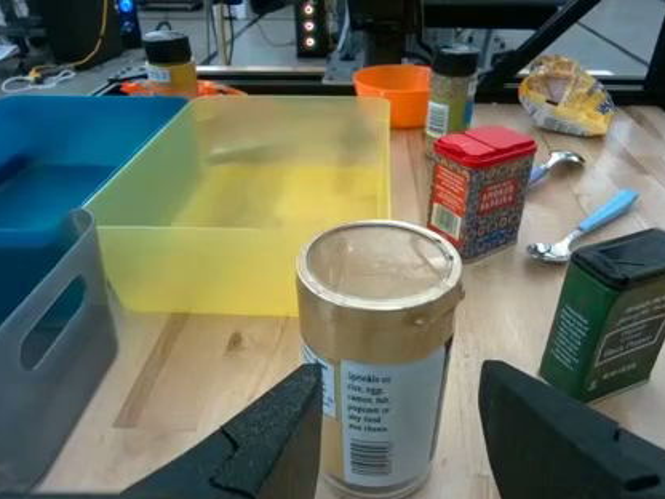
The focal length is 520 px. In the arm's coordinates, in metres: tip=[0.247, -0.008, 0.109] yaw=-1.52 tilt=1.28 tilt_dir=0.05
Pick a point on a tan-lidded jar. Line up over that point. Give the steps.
Tan-lidded jar: pixel (374, 360)
Where the gripper would land: below the picture
Offset right in the picture ≈ -0.003 m
Offset up in the picture ≈ 0.050 m
Picture right, in the arm's axes = (cos(yaw), sin(yaw)) = (cos(-1.52), sin(-1.52)) = (0.051, -0.999)
Picture up, in the arm's axes = (-sin(yaw), cos(yaw)) = (0.999, 0.051)
Move = offset right × picture right + offset up × picture up = -0.003 × (0.051, -0.999) + 0.050 × (0.999, 0.051) = (0.050, 0.006) m
Target = tip + move = (0.247, -0.008) + (0.050, 0.006) = (0.297, -0.002) m
Length of the move = √(0.050² + 0.006²) = 0.050 m
Lined up to begin with (within 0.02 m)? 0.050 ≥ 0.02, so no
